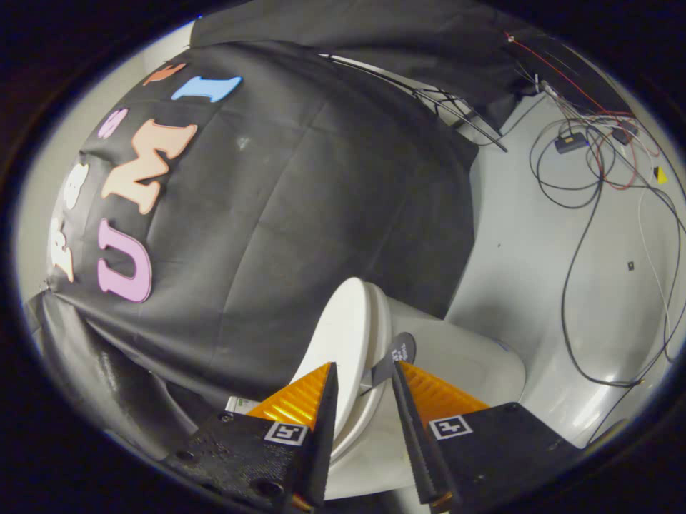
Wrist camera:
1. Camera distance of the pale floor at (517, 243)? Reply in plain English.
From where the picture was taken, the pale floor at (517, 243) is about 43.3 cm away.
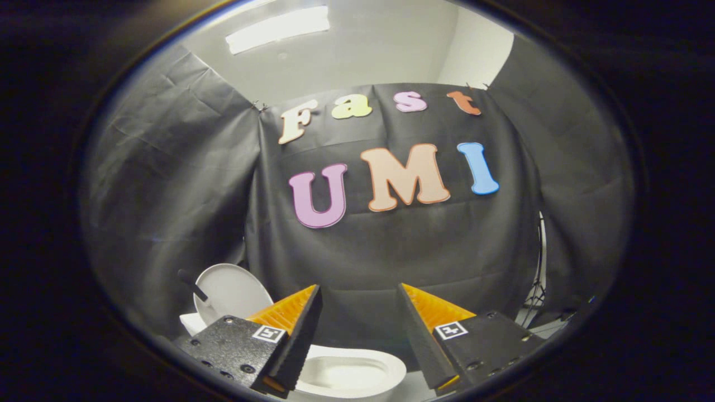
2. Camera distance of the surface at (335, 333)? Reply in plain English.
From where the picture was taken, the surface at (335, 333) is about 55.1 cm away.
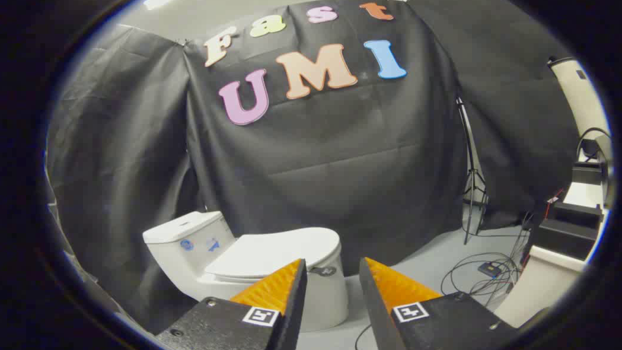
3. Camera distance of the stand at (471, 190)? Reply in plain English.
From where the picture was taken, the stand at (471, 190) is about 80.2 cm away.
